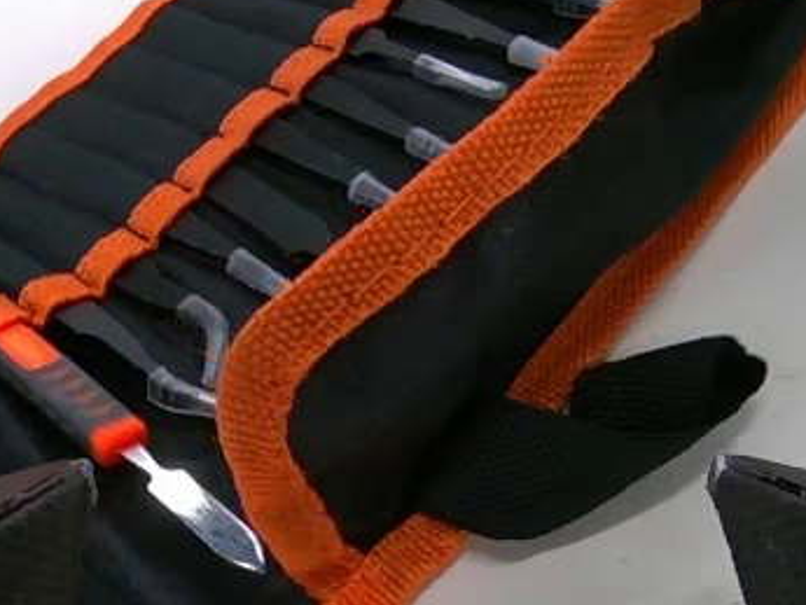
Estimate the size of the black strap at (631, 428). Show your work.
Physical size ≈ 5.3 cm
Edge pixels: (419, 501), (757, 386)
Apparent size = √((757 − 419)² + (501 − 386)²) = 357 px
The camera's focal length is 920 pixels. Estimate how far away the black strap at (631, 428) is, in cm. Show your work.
Depth = focal length × physical size / apparent size = 920 × 5.3 / 357 = 13.7 cm
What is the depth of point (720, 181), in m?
0.161
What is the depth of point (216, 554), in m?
0.139
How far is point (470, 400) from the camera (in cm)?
13.7
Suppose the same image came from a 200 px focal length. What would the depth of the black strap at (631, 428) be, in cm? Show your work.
Depth = focal length × physical size / apparent size = 200 × 5.3 / 357 = 3.0 cm
